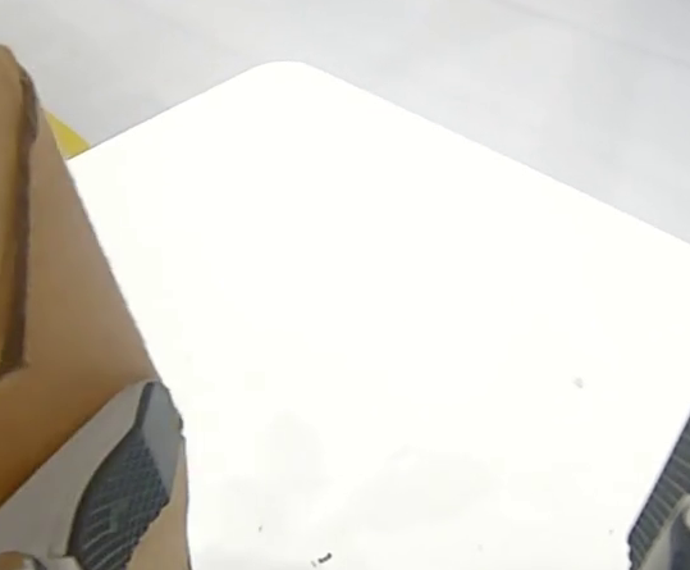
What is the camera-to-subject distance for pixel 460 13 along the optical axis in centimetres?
238.0

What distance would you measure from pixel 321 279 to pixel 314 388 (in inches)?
4.20

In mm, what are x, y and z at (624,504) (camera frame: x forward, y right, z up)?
(354, 173, -132)

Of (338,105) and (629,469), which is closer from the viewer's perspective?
(629,469)

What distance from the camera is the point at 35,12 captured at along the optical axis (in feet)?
8.667

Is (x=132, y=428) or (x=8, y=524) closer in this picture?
(x=8, y=524)

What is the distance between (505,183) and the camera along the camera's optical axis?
570 millimetres

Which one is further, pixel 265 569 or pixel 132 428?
pixel 265 569

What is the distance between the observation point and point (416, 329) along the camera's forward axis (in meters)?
0.458

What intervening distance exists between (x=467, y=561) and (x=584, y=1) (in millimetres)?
2537

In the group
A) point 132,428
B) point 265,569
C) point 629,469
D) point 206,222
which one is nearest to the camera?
point 132,428

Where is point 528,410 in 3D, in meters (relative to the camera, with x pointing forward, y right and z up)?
(0.404, 0.128, -0.084)

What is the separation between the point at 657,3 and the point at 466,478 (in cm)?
256.2

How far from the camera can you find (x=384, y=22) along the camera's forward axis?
235.7 centimetres

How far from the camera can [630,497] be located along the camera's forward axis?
0.357 m

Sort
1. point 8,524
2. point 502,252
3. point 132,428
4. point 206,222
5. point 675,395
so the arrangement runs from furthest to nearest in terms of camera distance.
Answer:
point 206,222 > point 502,252 > point 675,395 > point 132,428 > point 8,524

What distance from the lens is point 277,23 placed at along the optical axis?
240.6 centimetres

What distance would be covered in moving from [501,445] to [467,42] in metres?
2.090

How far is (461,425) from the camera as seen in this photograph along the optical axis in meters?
0.398

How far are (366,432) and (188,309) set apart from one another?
179 mm

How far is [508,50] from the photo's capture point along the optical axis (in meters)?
2.163

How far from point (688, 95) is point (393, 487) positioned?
1996 mm

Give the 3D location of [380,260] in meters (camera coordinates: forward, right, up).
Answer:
(0.511, 0.037, 0.019)
